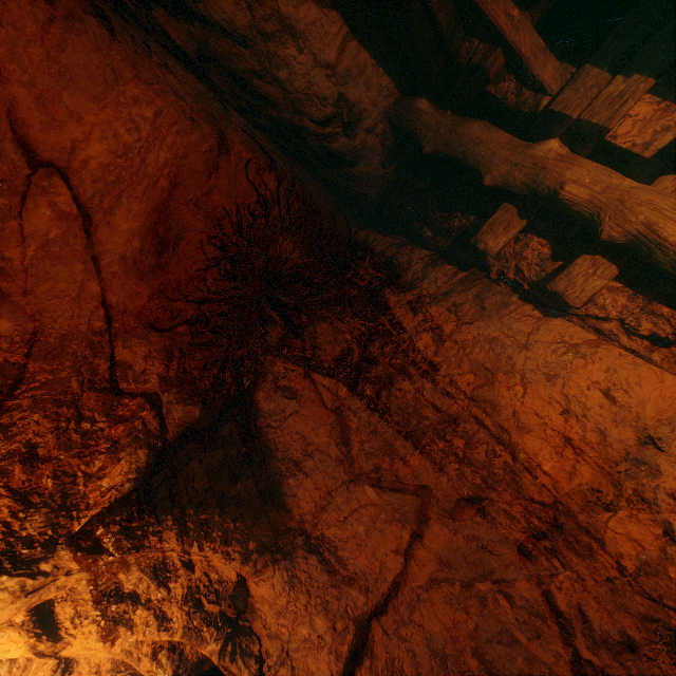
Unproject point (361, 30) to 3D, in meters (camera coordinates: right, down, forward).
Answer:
(0.19, -2.40, 2.63)

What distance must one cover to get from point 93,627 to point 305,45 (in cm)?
527

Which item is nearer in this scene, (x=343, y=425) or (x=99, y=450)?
(x=99, y=450)

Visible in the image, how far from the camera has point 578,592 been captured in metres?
2.31

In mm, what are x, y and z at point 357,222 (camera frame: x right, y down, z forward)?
(237, -1401, 4094)

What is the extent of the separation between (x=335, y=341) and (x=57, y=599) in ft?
11.1

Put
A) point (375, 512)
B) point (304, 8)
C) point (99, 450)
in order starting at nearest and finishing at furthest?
point (304, 8), point (99, 450), point (375, 512)

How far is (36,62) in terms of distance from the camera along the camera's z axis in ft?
5.94

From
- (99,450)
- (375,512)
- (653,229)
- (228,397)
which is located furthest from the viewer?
(228,397)

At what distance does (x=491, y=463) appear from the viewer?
2650 mm

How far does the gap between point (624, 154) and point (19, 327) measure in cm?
419

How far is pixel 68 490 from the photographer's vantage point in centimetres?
260

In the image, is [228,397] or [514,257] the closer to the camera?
[514,257]

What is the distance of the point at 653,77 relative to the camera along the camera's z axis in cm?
224

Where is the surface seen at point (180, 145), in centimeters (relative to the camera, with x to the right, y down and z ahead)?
(-112, -137, 240)

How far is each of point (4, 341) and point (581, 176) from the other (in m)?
3.65

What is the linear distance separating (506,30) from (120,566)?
18.4 ft

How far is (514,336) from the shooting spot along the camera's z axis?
262 cm

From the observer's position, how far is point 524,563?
2508 millimetres

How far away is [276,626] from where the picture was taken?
10.9 ft

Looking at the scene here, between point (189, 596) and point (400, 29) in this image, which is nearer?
point (400, 29)

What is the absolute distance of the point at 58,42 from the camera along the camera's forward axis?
72.8 inches

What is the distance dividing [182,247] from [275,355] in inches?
52.3
